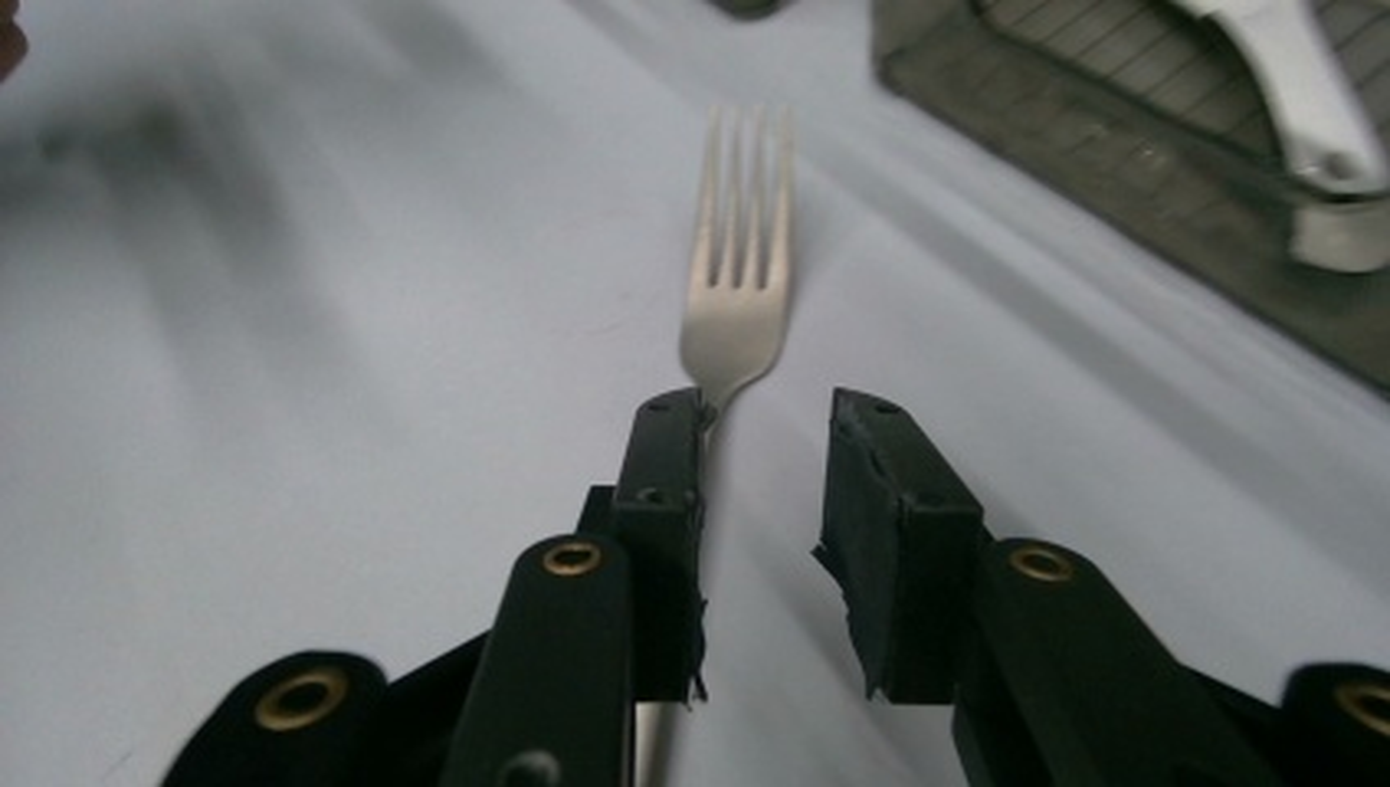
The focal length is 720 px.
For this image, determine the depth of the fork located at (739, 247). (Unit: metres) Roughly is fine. The depth is 0.17 metres.
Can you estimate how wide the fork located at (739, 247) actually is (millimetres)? Looks like 26 millimetres.
